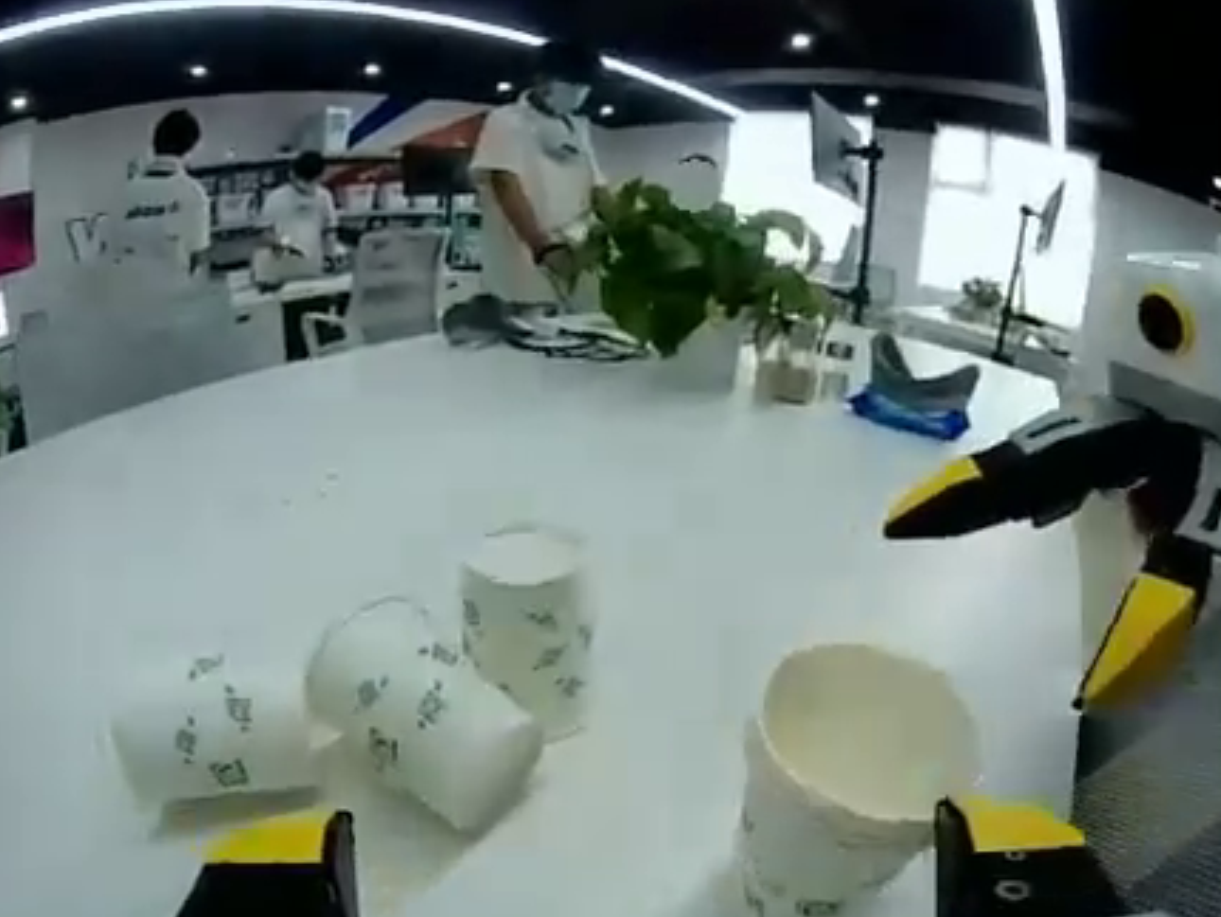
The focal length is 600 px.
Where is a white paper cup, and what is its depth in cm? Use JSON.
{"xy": [529, 611], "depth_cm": 24.1}
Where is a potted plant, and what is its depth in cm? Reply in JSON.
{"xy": [688, 279], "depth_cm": 75.1}
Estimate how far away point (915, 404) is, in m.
0.763
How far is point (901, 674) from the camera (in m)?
0.186
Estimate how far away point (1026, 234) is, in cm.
249.1
